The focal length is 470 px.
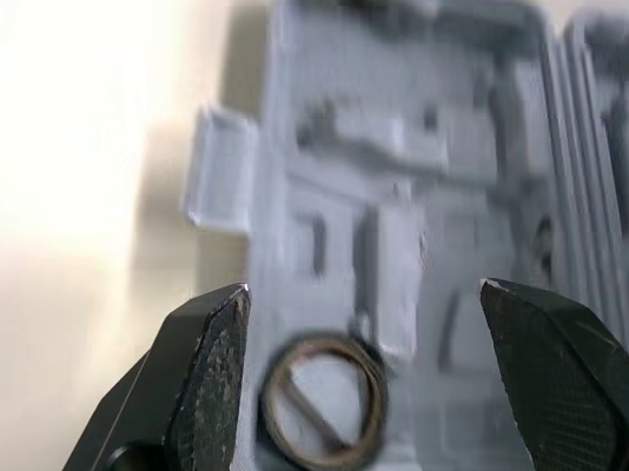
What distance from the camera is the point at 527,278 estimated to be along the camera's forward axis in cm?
17.3

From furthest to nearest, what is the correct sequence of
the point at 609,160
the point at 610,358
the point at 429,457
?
the point at 609,160, the point at 429,457, the point at 610,358

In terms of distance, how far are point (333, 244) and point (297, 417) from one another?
5.8cm

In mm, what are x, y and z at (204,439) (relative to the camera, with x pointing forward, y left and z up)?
(68, 16, -30)

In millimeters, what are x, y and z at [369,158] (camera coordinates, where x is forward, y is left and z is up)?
(173, -21, 28)

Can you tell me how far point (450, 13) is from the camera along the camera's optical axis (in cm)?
20.0

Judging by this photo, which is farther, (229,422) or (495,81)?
(495,81)

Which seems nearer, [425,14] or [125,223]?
[125,223]

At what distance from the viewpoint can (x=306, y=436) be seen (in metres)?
0.138

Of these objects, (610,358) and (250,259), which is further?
(250,259)

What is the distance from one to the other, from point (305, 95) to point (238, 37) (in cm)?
4.0

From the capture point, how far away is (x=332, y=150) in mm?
172

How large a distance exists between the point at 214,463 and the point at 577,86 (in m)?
0.201

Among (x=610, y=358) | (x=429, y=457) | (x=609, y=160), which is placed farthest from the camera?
(x=609, y=160)

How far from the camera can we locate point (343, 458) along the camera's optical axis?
0.452 ft

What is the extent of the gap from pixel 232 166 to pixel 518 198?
0.111m

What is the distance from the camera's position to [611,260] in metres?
0.170

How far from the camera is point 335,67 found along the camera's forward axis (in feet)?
0.614

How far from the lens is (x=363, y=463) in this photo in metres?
0.138

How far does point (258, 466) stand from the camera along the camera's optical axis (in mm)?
135

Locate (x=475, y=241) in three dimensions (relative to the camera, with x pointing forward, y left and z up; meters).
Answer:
(0.172, -0.060, -0.003)

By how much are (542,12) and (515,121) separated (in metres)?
0.052

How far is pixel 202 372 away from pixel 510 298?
6.0 cm
